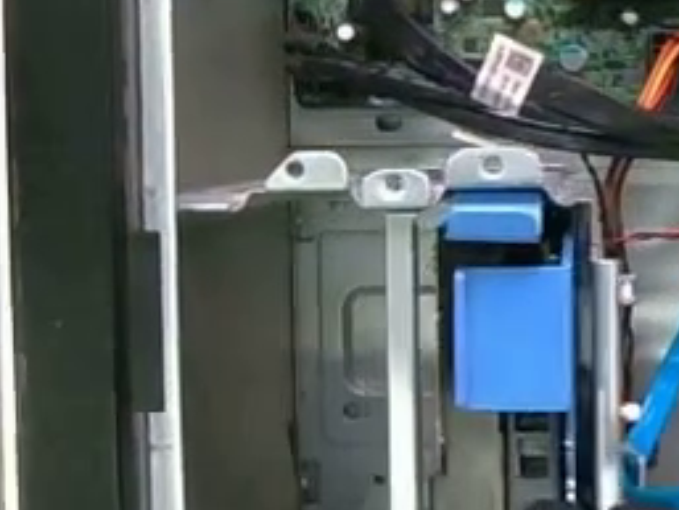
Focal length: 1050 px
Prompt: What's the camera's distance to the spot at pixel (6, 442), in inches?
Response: 15.7 in

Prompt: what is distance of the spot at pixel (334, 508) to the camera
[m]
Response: 0.366 m

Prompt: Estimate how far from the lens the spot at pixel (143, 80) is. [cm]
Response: 18.9 cm

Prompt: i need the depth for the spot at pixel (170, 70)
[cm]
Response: 18.8 cm

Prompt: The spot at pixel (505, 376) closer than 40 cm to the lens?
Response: yes

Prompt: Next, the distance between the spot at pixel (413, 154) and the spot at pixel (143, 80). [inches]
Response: 6.5 in

